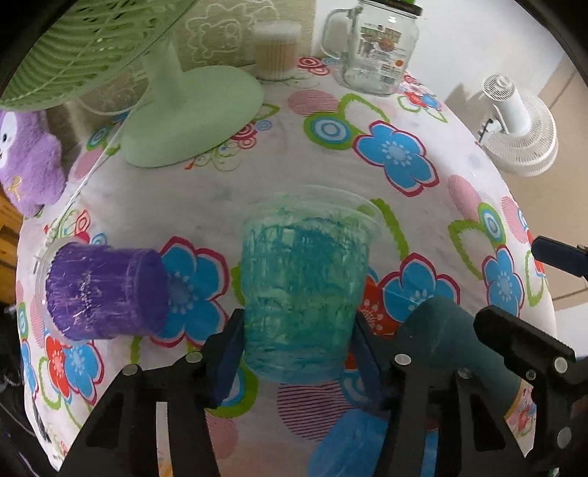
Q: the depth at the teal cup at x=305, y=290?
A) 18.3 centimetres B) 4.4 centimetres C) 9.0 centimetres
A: C
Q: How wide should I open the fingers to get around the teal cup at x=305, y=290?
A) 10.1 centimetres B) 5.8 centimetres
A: B
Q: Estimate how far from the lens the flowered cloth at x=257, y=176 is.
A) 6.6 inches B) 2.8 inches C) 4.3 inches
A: A
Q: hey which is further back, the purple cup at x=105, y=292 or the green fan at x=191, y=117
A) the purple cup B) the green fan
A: B
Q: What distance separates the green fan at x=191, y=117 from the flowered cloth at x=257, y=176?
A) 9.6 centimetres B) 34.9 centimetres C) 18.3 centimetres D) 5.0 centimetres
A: A
